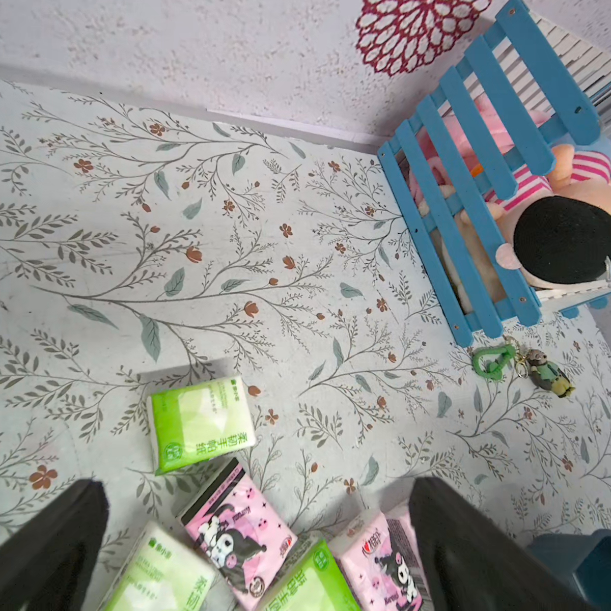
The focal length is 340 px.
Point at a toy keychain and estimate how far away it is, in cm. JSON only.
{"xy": [533, 365], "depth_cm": 47.8}
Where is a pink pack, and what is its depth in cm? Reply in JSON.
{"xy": [231, 523], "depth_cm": 24.7}
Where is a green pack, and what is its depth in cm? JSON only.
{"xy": [201, 423], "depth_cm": 25.9}
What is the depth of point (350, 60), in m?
0.447
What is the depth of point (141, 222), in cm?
33.3
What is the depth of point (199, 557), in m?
0.234
